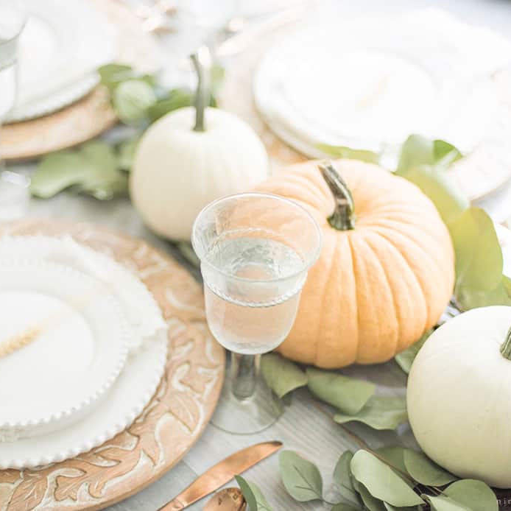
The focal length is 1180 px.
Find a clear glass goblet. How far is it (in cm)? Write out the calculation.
Pixel: (253, 291)
Edges: (241, 432), (260, 193)
Span in the image = sqrt((260 - 241)**2 + (432 - 193)**2) = 240 px
Actual span ~ 19.2 cm
Depth = focal length * actual span / span in the image = 1180 * 19.2 / 240 = 94.4 cm
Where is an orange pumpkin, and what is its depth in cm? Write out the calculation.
Pixel: (367, 263)
Edges: (361, 162), (371, 362)
Span in the image = sqrt((371 - 361)**2 + (362 - 162)**2) = 200 px
Actual span ~ 17.0 cm
Depth = focal length * actual span / span in the image = 1180 * 17.0 / 200 = 100.3 cm
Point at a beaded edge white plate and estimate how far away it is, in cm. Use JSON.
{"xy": [57, 439], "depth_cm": 95.3}
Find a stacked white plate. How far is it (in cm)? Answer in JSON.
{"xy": [29, 342], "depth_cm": 100.6}
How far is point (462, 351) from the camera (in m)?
0.910
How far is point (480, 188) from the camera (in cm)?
116.6
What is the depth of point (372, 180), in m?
1.039
